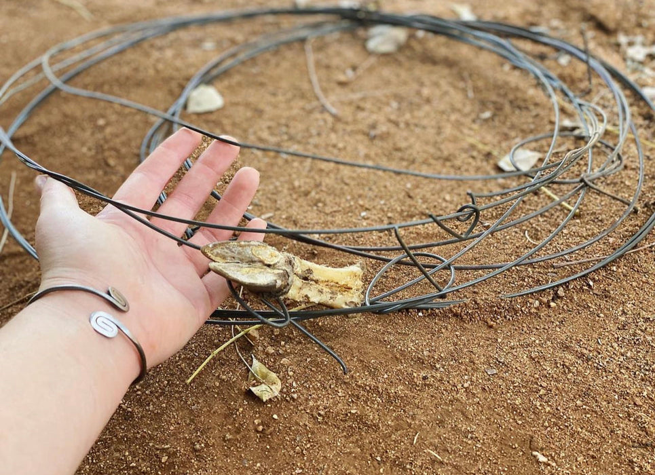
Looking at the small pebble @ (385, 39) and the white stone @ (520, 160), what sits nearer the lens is the white stone.
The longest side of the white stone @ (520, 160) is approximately 5.9 centimeters.
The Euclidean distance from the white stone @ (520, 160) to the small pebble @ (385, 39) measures 38.7 centimeters.
